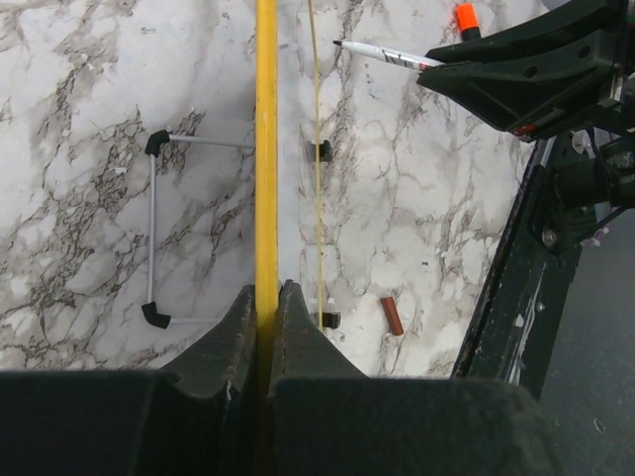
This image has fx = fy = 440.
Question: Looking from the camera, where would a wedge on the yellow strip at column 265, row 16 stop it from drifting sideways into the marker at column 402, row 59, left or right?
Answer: right

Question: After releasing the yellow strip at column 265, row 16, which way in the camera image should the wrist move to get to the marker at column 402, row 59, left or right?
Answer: right

